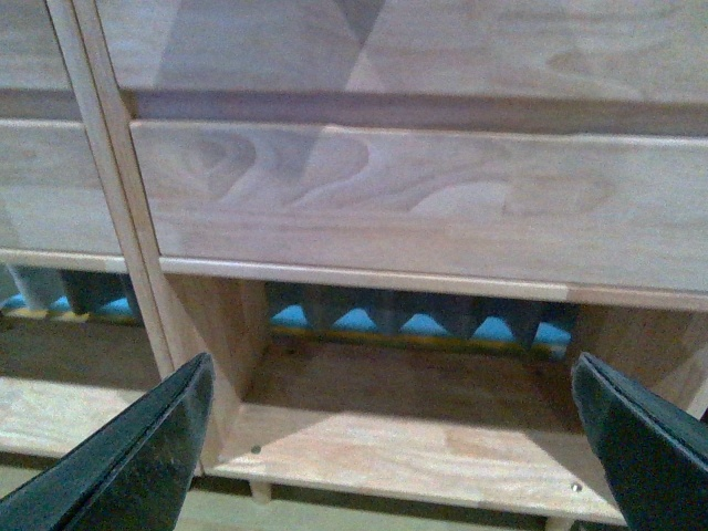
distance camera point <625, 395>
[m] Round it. It's roughly 0.08 m from the lens.
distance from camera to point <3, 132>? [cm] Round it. 40 cm from the camera.
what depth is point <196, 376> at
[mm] Close to 90 mm.
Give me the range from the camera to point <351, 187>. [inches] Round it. Looks like 15 in.
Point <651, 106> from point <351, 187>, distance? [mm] About 231 mm, straight-line.
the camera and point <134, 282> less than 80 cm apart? Yes.
